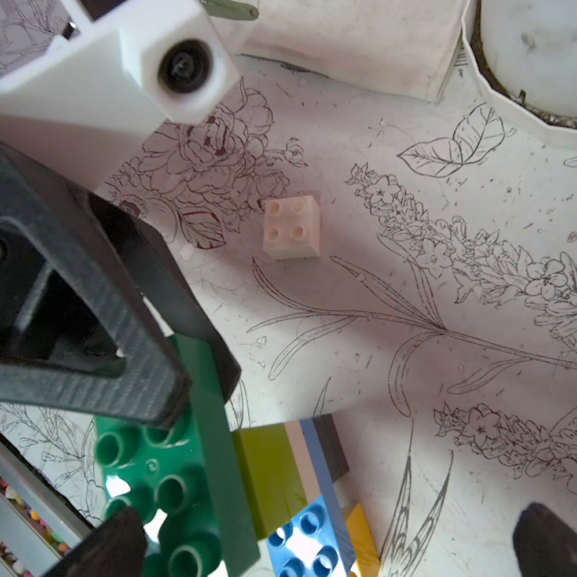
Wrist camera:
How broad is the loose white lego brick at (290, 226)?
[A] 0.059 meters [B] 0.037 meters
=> B
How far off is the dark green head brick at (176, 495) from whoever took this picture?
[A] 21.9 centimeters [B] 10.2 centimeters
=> B
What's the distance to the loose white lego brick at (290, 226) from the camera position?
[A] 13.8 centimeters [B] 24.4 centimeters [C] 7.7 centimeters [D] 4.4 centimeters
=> B
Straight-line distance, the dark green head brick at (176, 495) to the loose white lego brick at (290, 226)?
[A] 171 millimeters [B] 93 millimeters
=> A
